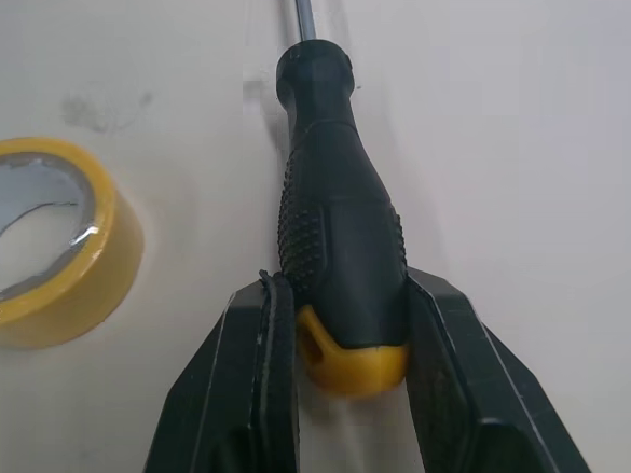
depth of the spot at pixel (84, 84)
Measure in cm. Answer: 13.5 centimetres
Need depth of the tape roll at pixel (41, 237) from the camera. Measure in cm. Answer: 10.6 centimetres
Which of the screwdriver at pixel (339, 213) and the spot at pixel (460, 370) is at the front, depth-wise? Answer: the spot at pixel (460, 370)
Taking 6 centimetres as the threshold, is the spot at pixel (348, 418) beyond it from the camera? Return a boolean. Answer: true
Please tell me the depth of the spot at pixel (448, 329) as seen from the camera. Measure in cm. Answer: 6.9 centimetres
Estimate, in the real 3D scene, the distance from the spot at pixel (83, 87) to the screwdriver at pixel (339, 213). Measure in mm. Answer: 102 millimetres
